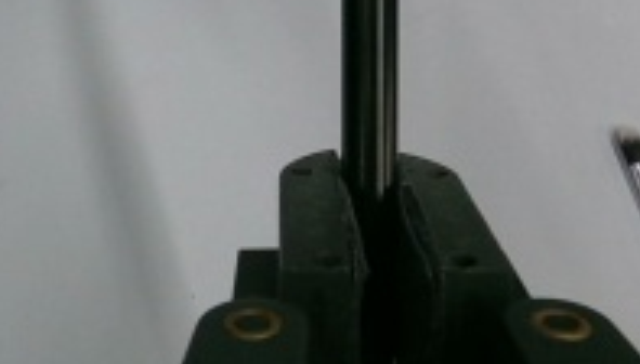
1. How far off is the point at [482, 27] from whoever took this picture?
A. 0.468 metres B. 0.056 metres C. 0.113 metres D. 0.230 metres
D. 0.230 metres
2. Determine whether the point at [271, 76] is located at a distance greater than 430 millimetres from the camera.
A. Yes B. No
B. No
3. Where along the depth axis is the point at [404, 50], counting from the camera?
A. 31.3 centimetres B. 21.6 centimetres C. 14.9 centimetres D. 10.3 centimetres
B. 21.6 centimetres
